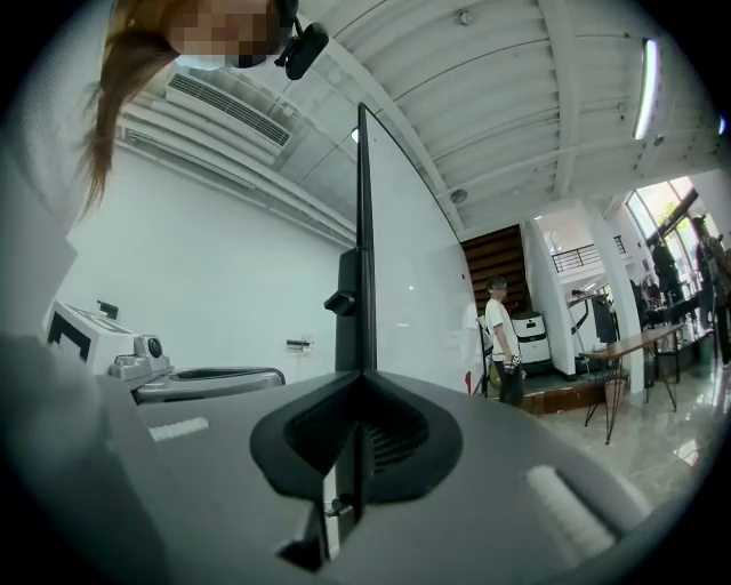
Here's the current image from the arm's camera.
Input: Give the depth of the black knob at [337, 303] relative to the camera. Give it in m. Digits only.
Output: 0.15
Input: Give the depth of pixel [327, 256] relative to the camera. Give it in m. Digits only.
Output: 2.29
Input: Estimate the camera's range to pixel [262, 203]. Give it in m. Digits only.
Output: 1.57
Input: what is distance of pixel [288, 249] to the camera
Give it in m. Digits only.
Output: 1.86
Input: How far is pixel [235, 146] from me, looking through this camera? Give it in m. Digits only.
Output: 1.03
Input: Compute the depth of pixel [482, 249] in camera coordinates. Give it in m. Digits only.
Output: 2.62
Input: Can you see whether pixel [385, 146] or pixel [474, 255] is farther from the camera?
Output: pixel [474, 255]
